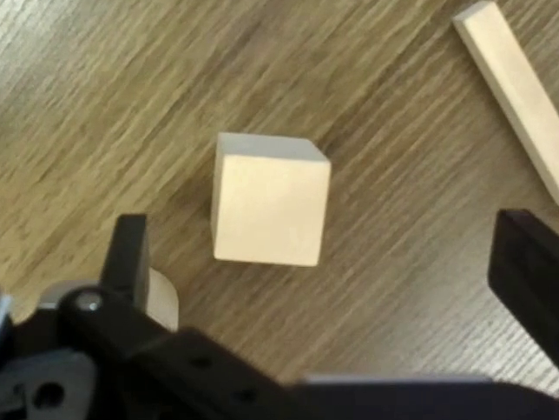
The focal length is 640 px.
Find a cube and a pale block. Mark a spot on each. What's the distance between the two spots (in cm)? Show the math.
Cube: at (270, 167), depth: about 17.4 cm
Pale block: at (482, 25), depth: about 18.3 cm
Offset in the image plane: about 7.4 cm
Depth offset = 18.3 - 17.4 = 0.9 cm
Total distance = sqrt(offset in the image plane^2 + depth offset^2) = sqrt(7.4^2 + 0.9^2) = 7.5 cm
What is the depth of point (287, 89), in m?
0.198
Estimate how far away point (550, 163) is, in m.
0.194
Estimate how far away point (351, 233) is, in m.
0.211
